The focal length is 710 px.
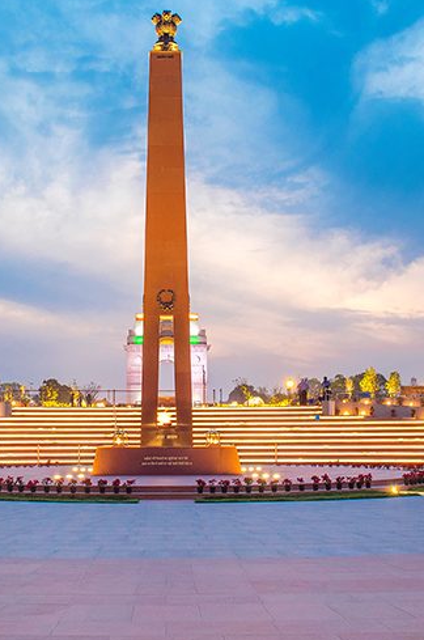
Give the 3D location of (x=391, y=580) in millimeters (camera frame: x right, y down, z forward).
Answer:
(2828, 4117, 11630)

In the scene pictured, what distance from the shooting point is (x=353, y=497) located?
22571 millimetres

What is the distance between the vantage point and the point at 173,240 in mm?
33620

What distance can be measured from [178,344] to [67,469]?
760cm

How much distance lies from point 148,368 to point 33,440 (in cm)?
878

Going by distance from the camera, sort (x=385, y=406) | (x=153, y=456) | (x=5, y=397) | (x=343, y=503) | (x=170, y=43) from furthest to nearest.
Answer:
(x=5, y=397)
(x=385, y=406)
(x=170, y=43)
(x=153, y=456)
(x=343, y=503)

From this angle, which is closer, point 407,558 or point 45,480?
point 407,558

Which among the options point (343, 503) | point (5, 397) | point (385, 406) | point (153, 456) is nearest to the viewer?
point (343, 503)

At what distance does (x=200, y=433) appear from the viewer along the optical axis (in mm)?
40407

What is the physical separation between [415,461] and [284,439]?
6.79m

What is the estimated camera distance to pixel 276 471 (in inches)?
1205

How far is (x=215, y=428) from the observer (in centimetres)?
4178

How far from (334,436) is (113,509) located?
20.6 metres

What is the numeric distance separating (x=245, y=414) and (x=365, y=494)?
21.6 metres

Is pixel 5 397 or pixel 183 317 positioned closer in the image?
pixel 183 317

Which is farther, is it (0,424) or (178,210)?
(0,424)

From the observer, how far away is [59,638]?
8.23 metres

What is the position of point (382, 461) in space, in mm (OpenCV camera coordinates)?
(8373, 6965, 36089)

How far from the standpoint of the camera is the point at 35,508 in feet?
67.5

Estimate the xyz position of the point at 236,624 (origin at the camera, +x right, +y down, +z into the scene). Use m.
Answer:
(0.29, 3.76, 8.96)

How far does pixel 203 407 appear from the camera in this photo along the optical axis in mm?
47979

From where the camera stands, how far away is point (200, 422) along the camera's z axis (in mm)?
42557

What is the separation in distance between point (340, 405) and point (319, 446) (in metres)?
10.9
